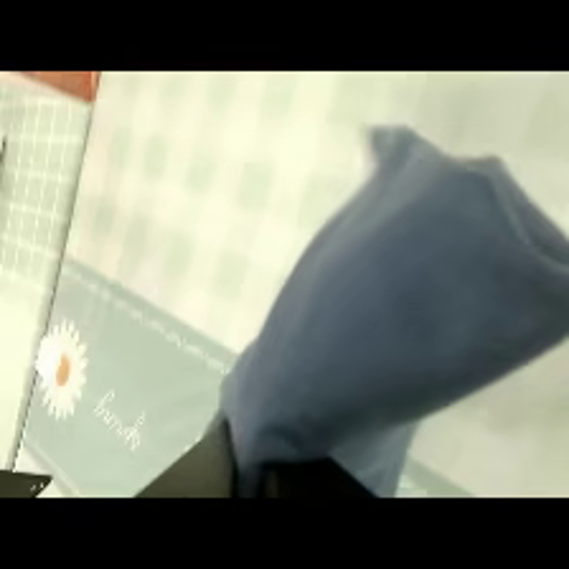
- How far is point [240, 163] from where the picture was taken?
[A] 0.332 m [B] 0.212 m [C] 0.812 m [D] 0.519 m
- D
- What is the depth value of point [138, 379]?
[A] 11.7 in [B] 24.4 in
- B
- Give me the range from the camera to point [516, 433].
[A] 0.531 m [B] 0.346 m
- B
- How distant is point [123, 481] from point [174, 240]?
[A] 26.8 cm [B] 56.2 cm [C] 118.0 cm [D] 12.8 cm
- A
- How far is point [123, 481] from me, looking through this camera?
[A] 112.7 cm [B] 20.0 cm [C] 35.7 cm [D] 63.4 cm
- D
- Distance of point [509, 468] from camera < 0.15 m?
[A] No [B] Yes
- A
